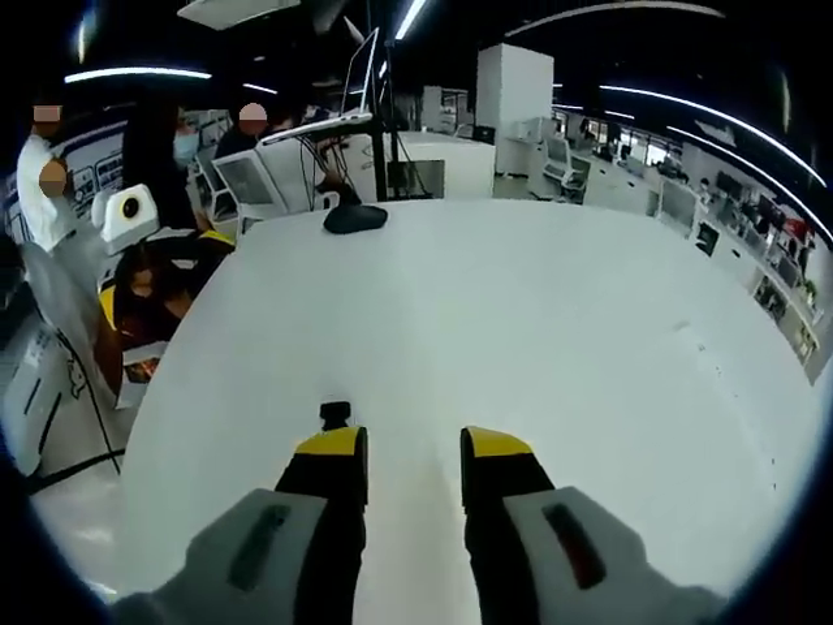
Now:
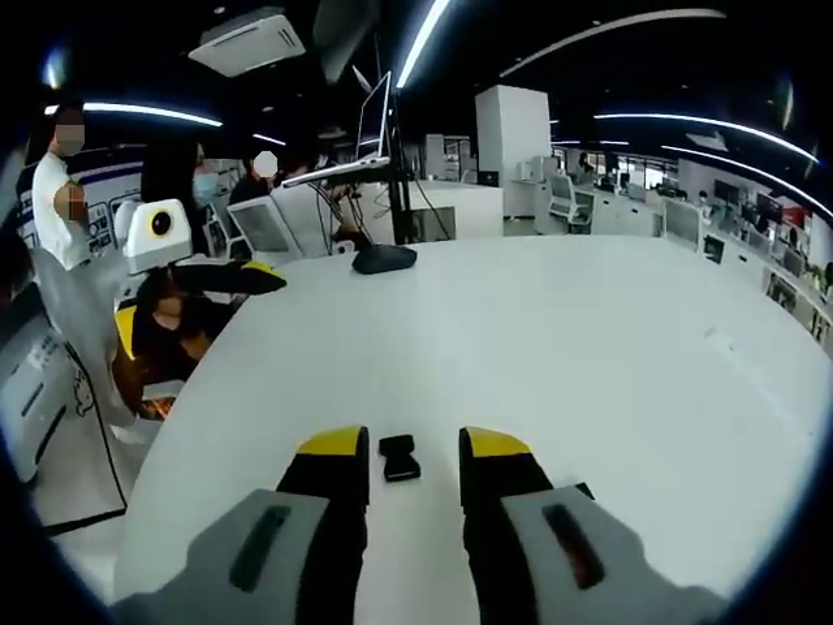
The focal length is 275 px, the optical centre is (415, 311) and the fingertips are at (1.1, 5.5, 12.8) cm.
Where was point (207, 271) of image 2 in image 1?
[174, 242]
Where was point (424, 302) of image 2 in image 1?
[400, 271]
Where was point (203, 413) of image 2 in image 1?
[184, 389]
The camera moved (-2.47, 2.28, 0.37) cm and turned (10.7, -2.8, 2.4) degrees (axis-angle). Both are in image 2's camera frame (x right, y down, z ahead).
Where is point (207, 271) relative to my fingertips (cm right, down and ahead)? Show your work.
Match in image 1: (174, 242)
Lens distortion: too large to triangulate
Depth by eye ≈ 21.5 cm
Right of the camera ≈ -20.9 cm
Down from the camera ≈ -4.0 cm
From the fingertips = (right, down, depth) - fingertips = (-20.9, -4.0, 21.5) - (1.1, 5.5, 12.8) = (-22.0, -9.5, 8.7) cm
Between the fingers? no
